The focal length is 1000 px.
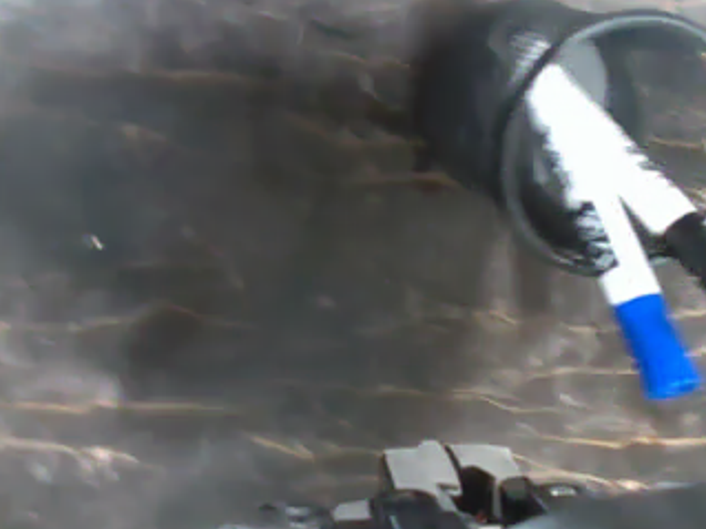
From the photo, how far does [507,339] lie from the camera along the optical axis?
0.461m

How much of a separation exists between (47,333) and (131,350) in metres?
0.036

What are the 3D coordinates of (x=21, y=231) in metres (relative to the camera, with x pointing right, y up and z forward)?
(-0.134, 0.013, 0.396)

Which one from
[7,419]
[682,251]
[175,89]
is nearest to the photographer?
[682,251]

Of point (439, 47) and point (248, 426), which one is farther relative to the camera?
point (248, 426)

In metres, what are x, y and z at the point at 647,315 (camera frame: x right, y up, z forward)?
(0.093, -0.016, 0.327)

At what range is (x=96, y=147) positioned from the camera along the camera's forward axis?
39.2 centimetres

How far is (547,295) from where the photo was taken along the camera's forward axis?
45.8cm

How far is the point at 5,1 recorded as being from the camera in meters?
0.367

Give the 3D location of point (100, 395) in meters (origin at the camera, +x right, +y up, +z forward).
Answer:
(-0.109, -0.056, 0.427)

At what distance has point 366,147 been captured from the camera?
417mm

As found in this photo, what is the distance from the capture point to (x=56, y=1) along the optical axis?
14.59 inches

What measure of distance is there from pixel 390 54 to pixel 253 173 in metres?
0.074

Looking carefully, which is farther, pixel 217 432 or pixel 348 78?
pixel 217 432

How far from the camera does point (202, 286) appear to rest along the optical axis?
421mm

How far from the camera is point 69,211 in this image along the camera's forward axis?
398 millimetres

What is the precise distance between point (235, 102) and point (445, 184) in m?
0.097

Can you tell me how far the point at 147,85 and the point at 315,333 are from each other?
130mm

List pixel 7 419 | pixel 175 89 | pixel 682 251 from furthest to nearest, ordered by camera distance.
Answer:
pixel 7 419
pixel 175 89
pixel 682 251

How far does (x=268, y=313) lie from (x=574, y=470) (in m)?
0.172

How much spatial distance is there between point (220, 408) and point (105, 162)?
4.78 inches

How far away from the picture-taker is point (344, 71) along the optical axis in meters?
0.404
